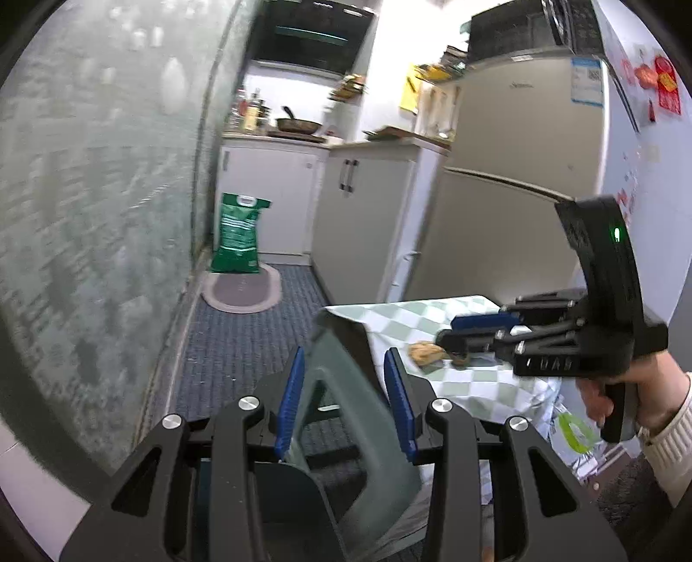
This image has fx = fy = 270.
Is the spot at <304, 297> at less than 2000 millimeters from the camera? Yes.
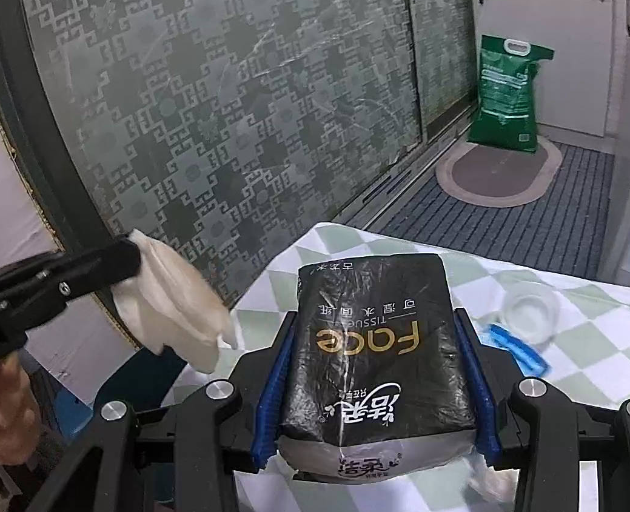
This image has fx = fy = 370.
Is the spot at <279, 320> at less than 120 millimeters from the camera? No.
